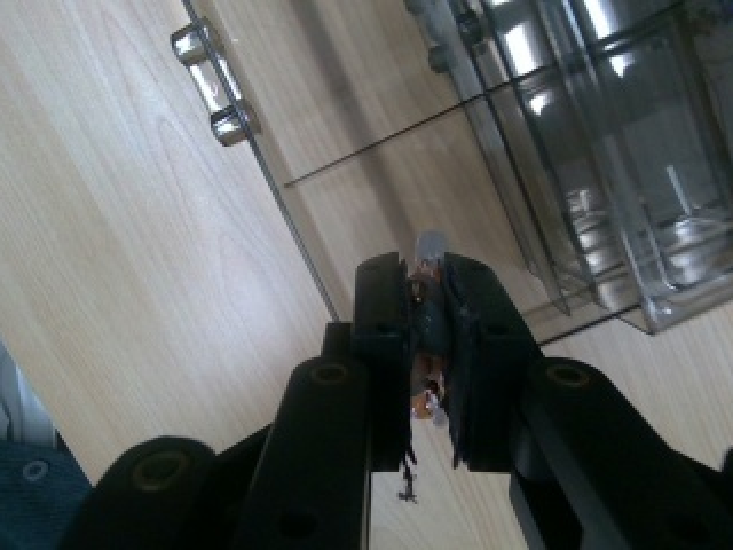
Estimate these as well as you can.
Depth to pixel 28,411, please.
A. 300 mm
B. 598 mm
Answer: A
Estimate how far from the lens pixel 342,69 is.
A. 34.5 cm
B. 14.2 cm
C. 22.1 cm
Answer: C
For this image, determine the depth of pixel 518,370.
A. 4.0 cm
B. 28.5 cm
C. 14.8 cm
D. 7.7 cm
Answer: D
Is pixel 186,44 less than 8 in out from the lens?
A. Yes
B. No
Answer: A
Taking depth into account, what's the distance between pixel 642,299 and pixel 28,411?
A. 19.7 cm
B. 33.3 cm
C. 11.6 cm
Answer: B
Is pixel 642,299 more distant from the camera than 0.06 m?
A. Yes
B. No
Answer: A
